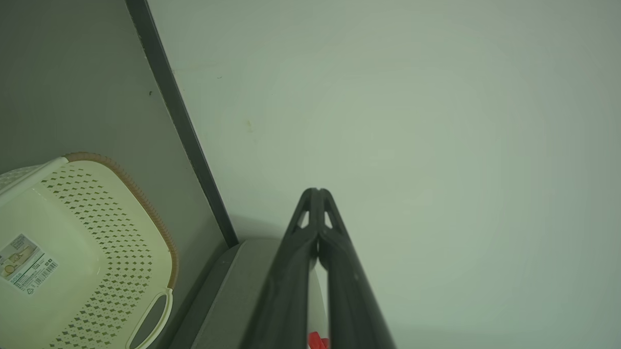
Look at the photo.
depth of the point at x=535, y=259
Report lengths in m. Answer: 0.667 m.
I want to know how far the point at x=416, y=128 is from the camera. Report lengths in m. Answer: 0.599 m.
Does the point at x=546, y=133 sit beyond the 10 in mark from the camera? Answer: Yes.
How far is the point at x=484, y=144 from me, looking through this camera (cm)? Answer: 58.3 cm.
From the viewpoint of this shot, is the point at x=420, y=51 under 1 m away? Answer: Yes.
